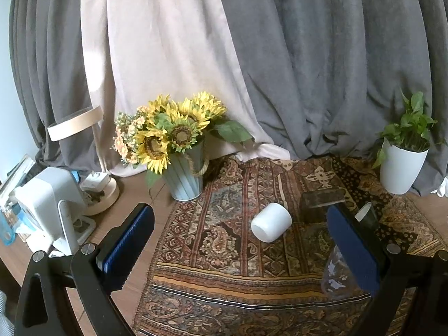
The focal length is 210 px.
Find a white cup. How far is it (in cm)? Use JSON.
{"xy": [274, 220], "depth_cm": 39.5}
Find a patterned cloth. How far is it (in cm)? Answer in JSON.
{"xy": [221, 291], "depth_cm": 30.7}
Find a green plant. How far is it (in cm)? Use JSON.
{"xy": [410, 135], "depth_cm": 42.3}
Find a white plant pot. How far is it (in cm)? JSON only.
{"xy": [399, 171], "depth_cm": 43.2}
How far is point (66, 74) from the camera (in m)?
0.539
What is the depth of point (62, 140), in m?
0.620
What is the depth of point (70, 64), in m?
0.530
